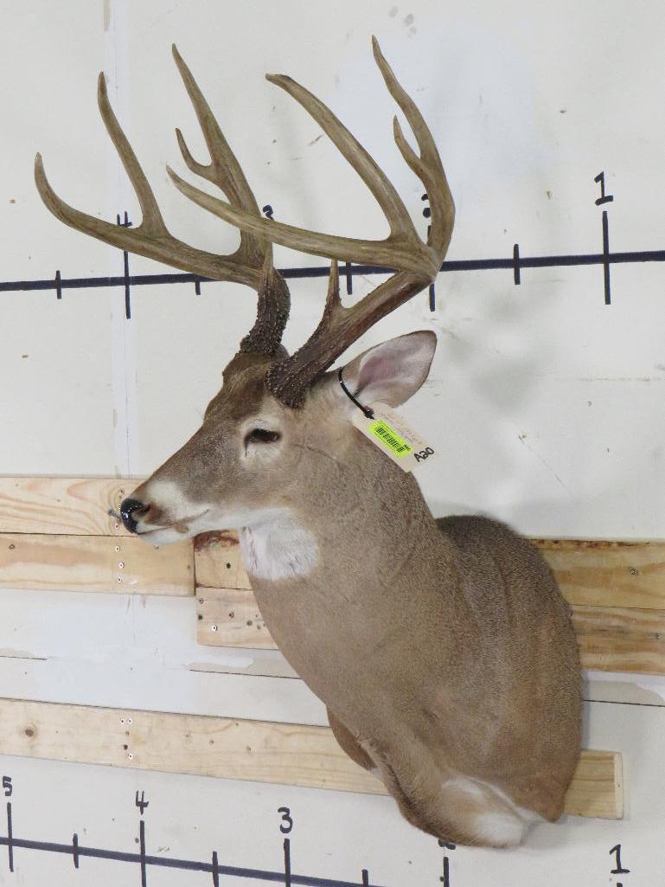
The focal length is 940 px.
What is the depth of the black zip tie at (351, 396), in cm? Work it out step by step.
Edges: (337, 371), (373, 420)
Real size ≈ 11.6 cm
Apparent size = √((373 − 337)² + (420 − 371)²) = 61 px
Distance from the camera = focal length × real size ÷ apparent size = 940 × 11.6 ÷ 61 = 178.8 cm
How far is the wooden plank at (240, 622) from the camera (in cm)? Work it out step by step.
Edges: (196, 637), (272, 637)
Real size ≈ 19.6 cm
Apparent size = 272 − 196 = 76 px
Distance from the camera = focal length × real size ÷ apparent size = 940 × 19.6 ÷ 76 = 242.4 cm
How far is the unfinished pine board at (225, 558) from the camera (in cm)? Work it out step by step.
Edges: (222, 532), (222, 589)
Real size ≈ 14.7 cm
Apparent size = 589 − 532 = 57 px
Distance from the camera = focal length × real size ÷ apparent size = 940 × 14.7 ÷ 57 = 242.4 cm
